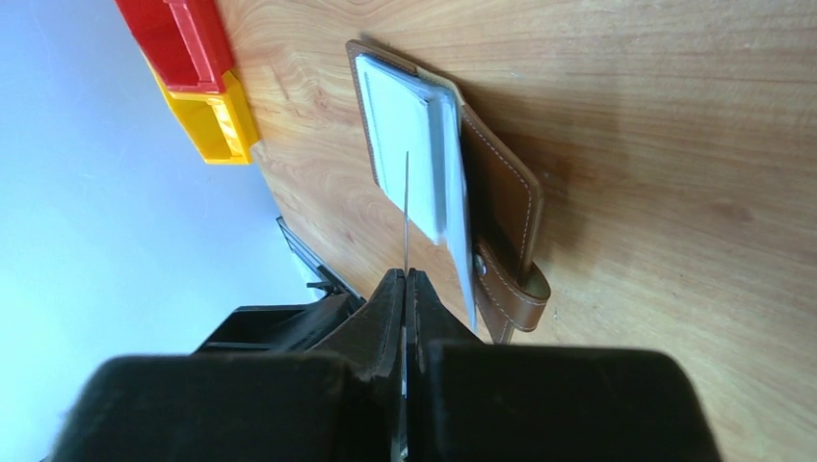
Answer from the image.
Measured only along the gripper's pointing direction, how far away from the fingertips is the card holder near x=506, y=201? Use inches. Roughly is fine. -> About 1 inch
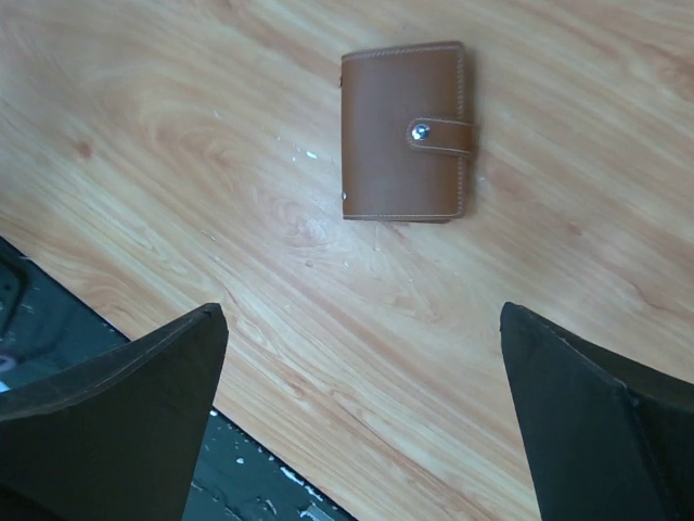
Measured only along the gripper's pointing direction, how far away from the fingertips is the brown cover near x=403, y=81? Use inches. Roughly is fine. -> About 7 inches
